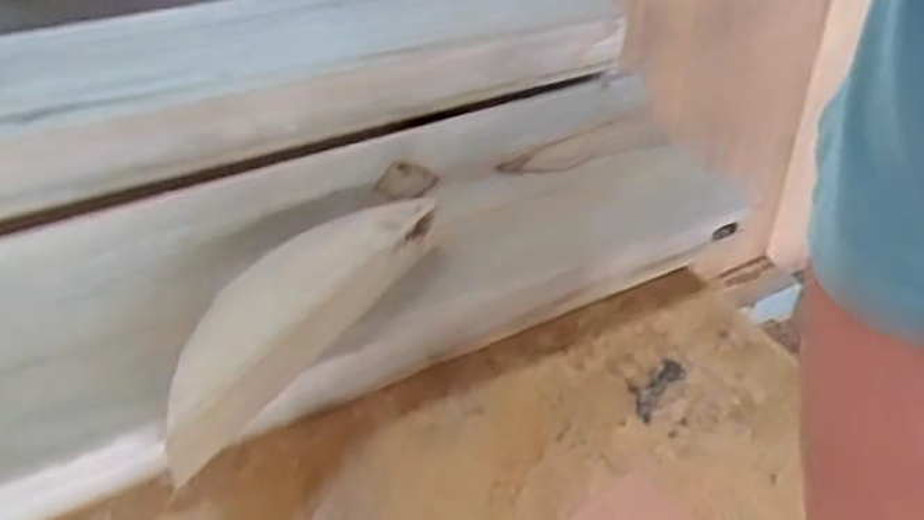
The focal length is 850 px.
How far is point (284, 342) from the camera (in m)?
0.525
